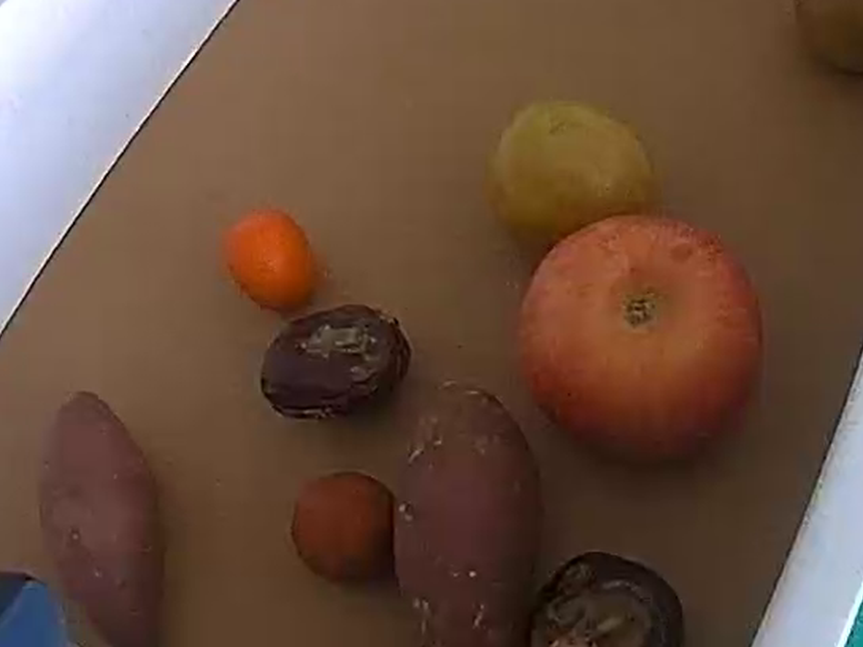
Which direction should a lid resting on the yellow fruit near (563, 170) be shifted in the image to cover the dark wrinkled dried fruit near (335, 362) instead, right or left?
a: left b: right
a
A vertical line sweeps across the photo from left to right. Which does it reach last, the dark wrinkled dried fruit near (335, 362) or the yellow fruit near (563, 170)?
a: the dark wrinkled dried fruit b: the yellow fruit
b
